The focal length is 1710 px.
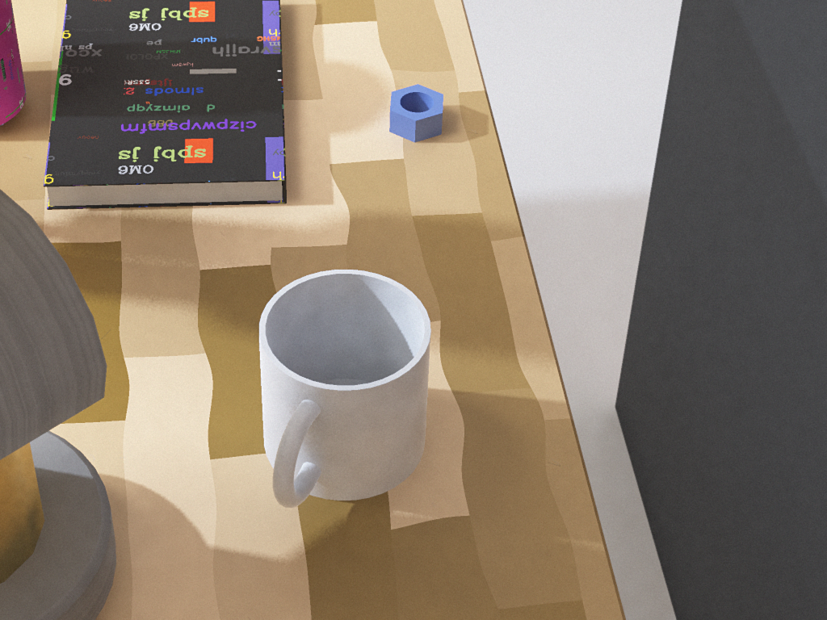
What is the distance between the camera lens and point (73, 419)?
2.865 feet

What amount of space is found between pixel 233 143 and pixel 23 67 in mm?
171

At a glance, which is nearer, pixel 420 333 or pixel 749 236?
pixel 420 333

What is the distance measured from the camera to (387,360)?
87.5cm

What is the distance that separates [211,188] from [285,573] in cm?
27.2

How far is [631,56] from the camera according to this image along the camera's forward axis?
250.3cm

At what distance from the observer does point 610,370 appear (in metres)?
2.041

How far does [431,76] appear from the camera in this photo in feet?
3.585

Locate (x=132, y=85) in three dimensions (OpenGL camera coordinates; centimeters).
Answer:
(-17.2, 13.7, -104.6)

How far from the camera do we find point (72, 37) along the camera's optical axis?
1.080 m

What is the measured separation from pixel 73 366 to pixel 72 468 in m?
0.124

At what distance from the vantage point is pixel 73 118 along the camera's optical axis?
1.022 metres

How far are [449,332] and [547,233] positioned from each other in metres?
1.303

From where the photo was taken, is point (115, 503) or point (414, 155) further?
point (414, 155)

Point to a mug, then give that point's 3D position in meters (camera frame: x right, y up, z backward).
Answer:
(349, 420), at (-0.030, -0.052, -0.800)

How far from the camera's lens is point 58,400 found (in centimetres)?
69.7

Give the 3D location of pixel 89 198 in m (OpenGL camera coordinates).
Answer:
(-0.187, 0.065, -0.988)

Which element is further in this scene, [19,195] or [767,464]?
[767,464]
